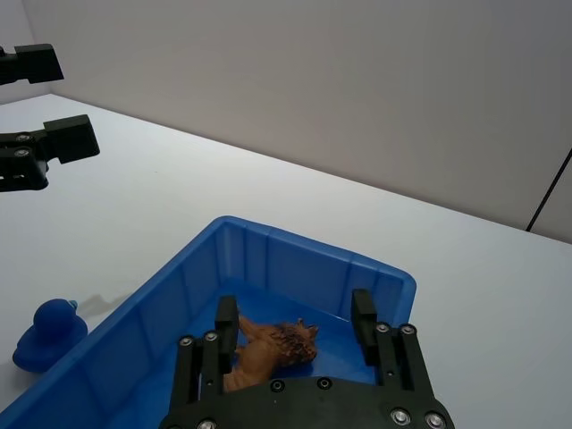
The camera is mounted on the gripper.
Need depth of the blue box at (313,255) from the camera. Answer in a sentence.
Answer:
It's 295 millimetres away.
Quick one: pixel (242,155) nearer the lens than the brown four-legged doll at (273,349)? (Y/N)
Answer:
N
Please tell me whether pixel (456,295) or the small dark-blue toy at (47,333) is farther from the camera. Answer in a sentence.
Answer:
Pixel (456,295) is farther.
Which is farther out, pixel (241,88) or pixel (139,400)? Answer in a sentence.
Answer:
The more distant is pixel (241,88).
